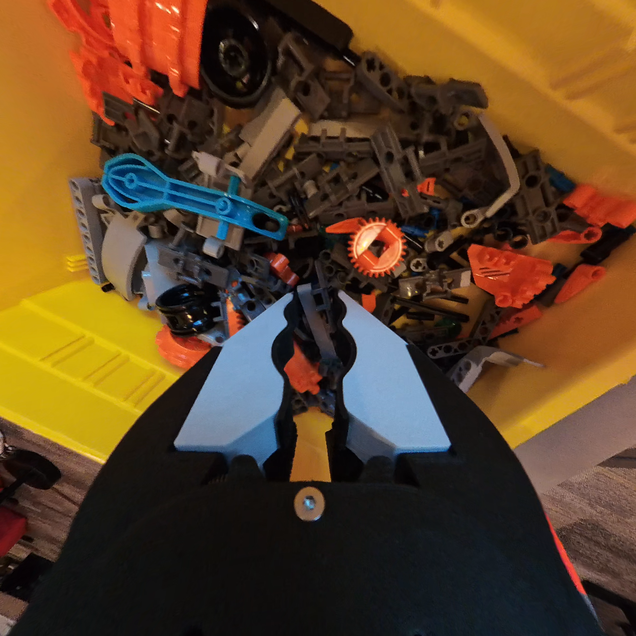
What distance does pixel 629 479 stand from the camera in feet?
3.549

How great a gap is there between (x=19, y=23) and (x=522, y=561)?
22.0cm

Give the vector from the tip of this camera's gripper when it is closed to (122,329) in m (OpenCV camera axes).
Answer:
(-0.126, 0.022, 0.019)

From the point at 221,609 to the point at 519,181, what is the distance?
150mm

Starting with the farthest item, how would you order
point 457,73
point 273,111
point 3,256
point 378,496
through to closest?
point 3,256, point 273,111, point 457,73, point 378,496

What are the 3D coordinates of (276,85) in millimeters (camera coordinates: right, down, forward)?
(-19, -105, 121)

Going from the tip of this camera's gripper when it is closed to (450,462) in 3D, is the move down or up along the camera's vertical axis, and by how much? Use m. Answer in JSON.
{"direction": "down", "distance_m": 0.047}

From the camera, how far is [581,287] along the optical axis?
0.435 ft

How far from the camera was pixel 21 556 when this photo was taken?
3401 millimetres

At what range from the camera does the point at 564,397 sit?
0.408 ft

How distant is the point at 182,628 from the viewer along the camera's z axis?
3.7 centimetres

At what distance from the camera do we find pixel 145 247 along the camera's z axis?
0.160 meters

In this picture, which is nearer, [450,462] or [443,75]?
[450,462]

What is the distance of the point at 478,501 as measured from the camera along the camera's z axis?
0.176 ft

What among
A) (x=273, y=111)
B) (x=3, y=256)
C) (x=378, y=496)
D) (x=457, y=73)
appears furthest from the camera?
(x=3, y=256)

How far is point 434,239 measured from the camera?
13.6cm

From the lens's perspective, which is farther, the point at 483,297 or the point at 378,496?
the point at 483,297

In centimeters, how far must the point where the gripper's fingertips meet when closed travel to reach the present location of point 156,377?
11.0

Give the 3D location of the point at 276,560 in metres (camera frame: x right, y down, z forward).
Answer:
(-0.007, 0.039, 0.043)

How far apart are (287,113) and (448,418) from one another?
13.0 centimetres

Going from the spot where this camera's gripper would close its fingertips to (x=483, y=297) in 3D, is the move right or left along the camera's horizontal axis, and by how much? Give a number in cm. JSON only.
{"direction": "right", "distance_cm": 9.8}

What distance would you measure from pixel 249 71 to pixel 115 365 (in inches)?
6.52

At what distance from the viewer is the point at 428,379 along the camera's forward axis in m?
0.081

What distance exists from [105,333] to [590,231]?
0.885 feet

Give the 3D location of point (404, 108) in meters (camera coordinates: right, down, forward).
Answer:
(0.037, -0.090, 0.115)

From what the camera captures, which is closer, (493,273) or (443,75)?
(443,75)

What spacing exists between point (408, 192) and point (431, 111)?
0.031m
